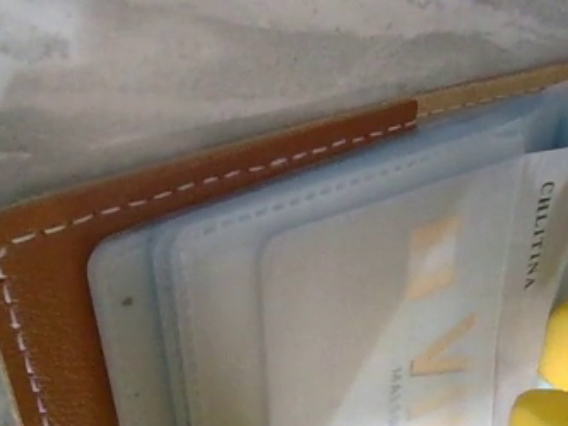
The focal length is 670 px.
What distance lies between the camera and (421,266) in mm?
95

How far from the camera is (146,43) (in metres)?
0.069

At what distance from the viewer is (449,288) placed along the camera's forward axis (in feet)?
0.327

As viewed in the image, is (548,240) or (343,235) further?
(548,240)

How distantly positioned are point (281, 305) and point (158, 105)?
0.029m

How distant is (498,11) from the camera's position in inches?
3.75

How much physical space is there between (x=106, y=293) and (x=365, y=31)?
0.044 m

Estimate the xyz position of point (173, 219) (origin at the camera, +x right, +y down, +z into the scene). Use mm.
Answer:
(-12, 1, 74)

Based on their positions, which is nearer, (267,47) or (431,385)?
(267,47)

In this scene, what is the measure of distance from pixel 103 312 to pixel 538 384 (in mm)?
85

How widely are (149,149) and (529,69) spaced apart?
61mm

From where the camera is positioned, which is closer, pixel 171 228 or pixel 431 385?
pixel 171 228

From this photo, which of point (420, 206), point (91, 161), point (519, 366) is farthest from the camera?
point (519, 366)

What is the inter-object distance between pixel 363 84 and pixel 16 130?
0.043 m

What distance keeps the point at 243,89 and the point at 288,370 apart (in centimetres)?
3.6

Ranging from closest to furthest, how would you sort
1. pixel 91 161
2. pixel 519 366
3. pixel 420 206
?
pixel 91 161 < pixel 420 206 < pixel 519 366

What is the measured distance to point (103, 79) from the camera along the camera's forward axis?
0.068 m

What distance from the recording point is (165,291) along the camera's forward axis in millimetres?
75

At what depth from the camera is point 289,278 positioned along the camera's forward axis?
83 mm

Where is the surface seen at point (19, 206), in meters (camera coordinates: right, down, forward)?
(-0.027, -0.001, 0.067)

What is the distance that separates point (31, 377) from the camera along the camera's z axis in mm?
72

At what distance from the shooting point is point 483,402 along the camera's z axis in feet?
0.375

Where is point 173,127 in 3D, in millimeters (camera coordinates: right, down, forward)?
(-12, -9, 75)
